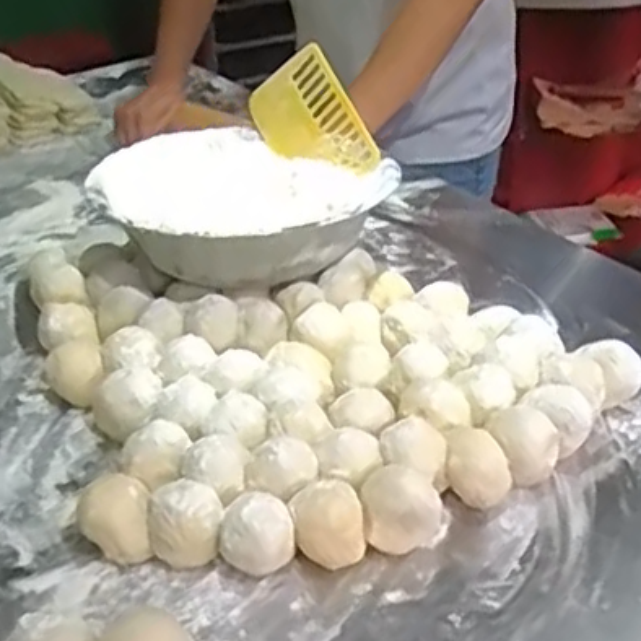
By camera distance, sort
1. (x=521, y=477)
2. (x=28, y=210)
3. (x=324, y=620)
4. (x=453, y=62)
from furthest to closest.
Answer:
1. (x=453, y=62)
2. (x=28, y=210)
3. (x=521, y=477)
4. (x=324, y=620)

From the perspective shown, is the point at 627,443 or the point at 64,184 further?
the point at 64,184

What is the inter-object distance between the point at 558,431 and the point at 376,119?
507mm

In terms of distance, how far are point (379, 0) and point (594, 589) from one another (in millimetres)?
797

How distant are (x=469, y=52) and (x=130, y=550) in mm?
838

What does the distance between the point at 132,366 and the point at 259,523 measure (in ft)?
0.661

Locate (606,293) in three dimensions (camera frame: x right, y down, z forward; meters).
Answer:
(0.283, -0.027, 0.895)

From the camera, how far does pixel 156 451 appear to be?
2.151 feet

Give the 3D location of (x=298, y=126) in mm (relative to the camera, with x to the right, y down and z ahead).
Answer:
(-22, -197, 923)

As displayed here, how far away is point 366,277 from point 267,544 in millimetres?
318

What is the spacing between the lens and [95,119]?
129.5 centimetres

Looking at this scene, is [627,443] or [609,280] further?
[609,280]

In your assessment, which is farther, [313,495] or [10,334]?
[10,334]

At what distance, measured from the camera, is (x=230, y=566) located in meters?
0.621

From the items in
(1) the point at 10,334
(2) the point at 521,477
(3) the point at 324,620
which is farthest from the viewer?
(1) the point at 10,334

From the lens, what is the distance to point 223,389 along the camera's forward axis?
0.721 metres

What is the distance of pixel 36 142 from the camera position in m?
1.267

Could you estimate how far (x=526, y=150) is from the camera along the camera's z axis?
231.9 centimetres

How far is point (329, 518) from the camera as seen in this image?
0.600 meters

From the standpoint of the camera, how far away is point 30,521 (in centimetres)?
66.8

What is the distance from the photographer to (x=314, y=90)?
2.981 ft

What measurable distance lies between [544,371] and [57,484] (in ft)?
1.266

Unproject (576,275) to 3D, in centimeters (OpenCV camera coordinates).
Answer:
(25.9, -4.5, 91.2)
